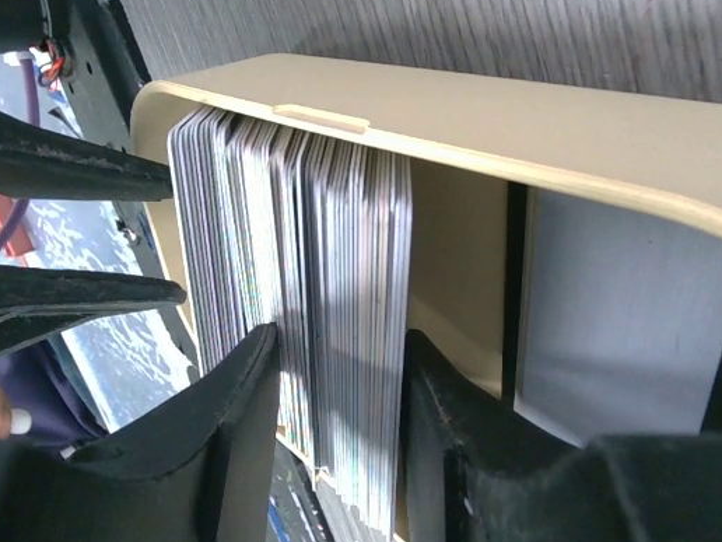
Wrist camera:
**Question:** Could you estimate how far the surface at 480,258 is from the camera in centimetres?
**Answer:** 14.2

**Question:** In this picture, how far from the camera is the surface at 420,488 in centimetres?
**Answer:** 11.3

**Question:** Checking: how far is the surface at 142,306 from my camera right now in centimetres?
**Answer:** 15.8

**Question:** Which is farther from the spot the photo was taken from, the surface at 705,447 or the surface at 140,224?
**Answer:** surface at 140,224

